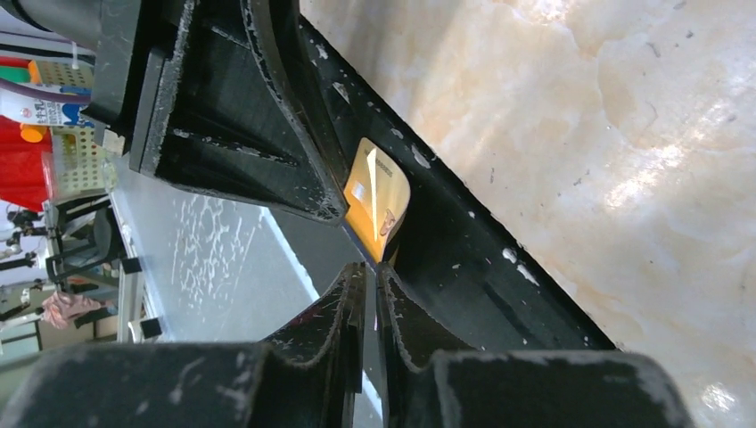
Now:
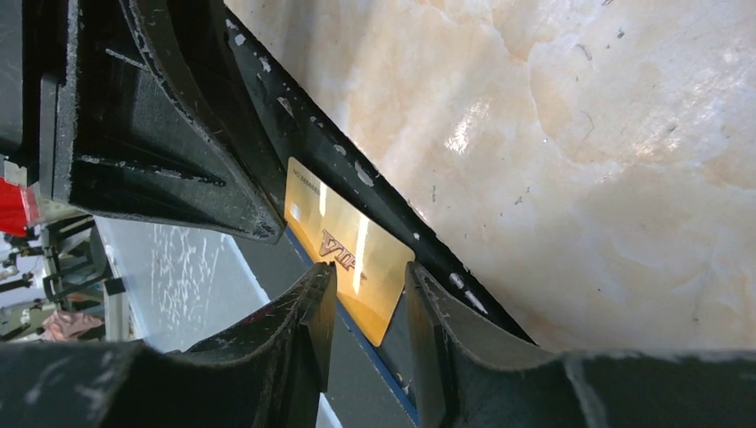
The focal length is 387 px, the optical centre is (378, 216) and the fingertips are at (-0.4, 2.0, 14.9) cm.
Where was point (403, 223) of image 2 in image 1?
[458, 202]
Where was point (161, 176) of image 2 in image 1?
[241, 153]
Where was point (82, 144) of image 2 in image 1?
[173, 119]
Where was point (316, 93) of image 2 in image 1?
[375, 80]
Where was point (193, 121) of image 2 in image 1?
[281, 100]
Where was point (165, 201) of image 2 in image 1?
[237, 179]
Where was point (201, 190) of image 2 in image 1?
[275, 169]
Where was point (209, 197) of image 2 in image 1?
[280, 177]
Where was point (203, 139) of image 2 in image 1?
[287, 119]
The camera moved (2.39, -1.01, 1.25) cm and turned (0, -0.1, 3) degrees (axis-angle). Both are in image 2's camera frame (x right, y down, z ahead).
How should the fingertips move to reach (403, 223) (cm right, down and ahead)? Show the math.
Same point in image 1: (458, 202)
Lens distortion: small
With the camera's turn undone = (458, 202) rotated by (0, 0.1, -3) degrees = (458, 198)
Disparity in x = 458 - 403 = 55 px
Pixels from centre = 458 - 378 = 80 px
Depth = (focal length * move right - pixels from centre * move ahead) / disparity = (387 * 2.39 - 80 * 1.25) / 55 = (924.93 - 100) / 55 = 824.93 / 55 = 15.0 cm
Right of the camera = (x - centre x) * depth / focal length = (403 - 378) * 15.0 / 387 = 1.0 cm
Down from the camera = (y - centre y) * depth / focal length = (223 - 216) * 15.0 / 387 = 0.3 cm
Offset = (right, down, depth) - fingertips = (1.0, 0.3, 15.0) - (-0.4, 2.0, 14.9) = (1.4, -1.7, 0.1) cm
Would closing now pinch that exact spot? maybe
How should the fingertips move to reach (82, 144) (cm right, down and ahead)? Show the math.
Same point in image 1: (173, 119)
Lens distortion: small
With the camera's turn undone = (173, 119) rotated by (0, 0.1, -3) degrees = (169, 130)
Disparity in x = 169 - 82 = 87 px
Pixels from centre = 169 - 378 = -209 px
Depth = (focal length * move right - pixels from centre * move ahead) / disparity = (387 * 2.39 - (-209) * 1.25) / 87 = (924.93 - (-261.25)) / 87 = 1186.18 / 87 = 13.6 cm
Right of the camera = (x - centre x) * depth / focal length = (82 - 378) * 13.6 / 387 = -10.4 cm
Down from the camera = (y - centre y) * depth / focal length = (144 - 216) * 13.6 / 387 = -2.5 cm
Offset = (right, down, depth) - fingertips = (-10.4, -2.5, 13.6) - (-0.4, 2.0, 14.9) = (-10.0, -4.5, -1.3) cm
Would closing now pinch that exact spot? no
